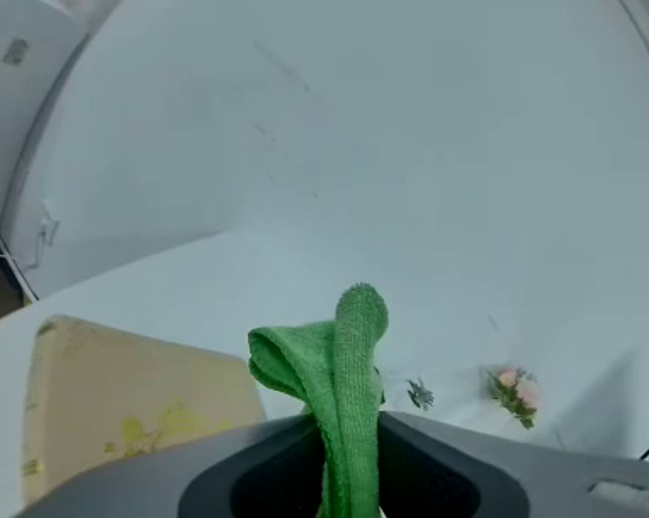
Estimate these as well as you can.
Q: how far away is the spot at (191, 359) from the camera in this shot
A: about 178 millimetres
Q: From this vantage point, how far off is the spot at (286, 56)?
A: about 458 millimetres
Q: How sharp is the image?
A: The image is a bit soft and lacks fine detail.
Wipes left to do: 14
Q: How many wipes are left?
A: 14 wipes
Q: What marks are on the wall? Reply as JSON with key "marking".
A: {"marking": "faint scuffs"}
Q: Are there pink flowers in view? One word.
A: Yes
